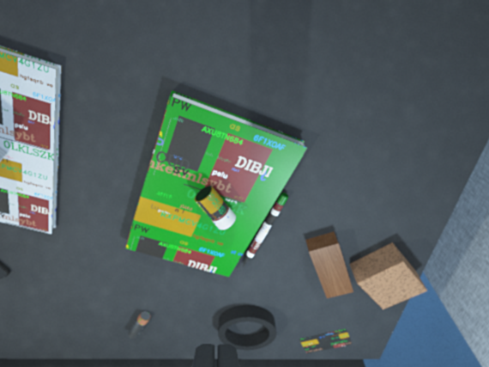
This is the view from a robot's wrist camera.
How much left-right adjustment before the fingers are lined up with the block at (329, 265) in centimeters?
Right by 15.4 centimetres
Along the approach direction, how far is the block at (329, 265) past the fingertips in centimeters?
Roughly 25.8 centimetres
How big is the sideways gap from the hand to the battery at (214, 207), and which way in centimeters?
Left by 0.5 centimetres
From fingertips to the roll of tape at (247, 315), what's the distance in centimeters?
Roughly 43.4 centimetres
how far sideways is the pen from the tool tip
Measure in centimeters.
Right by 6.2 centimetres
